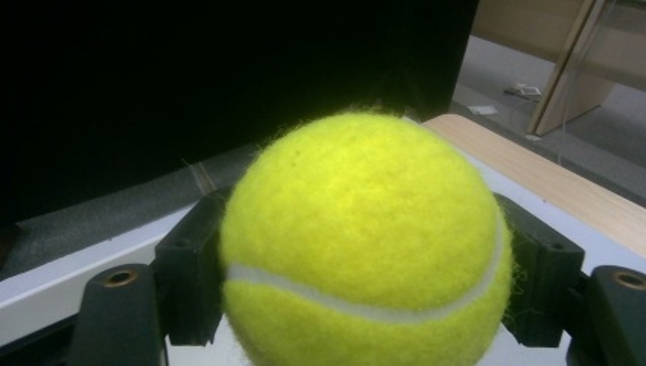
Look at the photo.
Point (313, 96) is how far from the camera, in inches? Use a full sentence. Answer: Looking through the camera, point (313, 96) is about 50.9 in away.
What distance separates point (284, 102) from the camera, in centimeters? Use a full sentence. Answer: From where the picture was taken, point (284, 102) is about 124.8 cm away.
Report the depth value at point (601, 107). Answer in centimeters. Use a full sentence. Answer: Point (601, 107) appears at a camera distance of 171.5 cm.
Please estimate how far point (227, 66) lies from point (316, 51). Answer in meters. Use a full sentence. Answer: Point (227, 66) and point (316, 51) are 0.315 m apart.
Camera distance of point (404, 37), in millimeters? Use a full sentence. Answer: Point (404, 37) is at a depth of 1271 mm.
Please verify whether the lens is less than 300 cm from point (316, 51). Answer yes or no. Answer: Yes
